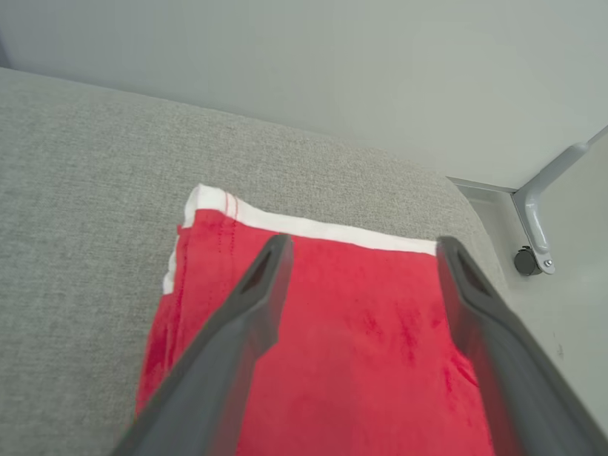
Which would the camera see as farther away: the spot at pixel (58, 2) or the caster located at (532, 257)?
The caster located at (532, 257) lies farther out.
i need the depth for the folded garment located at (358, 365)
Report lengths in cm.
The camera is 14.5 centimetres from the folded garment located at (358, 365).
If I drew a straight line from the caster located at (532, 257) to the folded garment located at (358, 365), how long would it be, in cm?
Roughly 71.6 centimetres.
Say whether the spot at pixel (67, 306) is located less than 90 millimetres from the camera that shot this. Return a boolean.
false
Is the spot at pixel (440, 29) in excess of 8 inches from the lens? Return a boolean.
true
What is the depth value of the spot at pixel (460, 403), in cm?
It's 15.1 centimetres away.
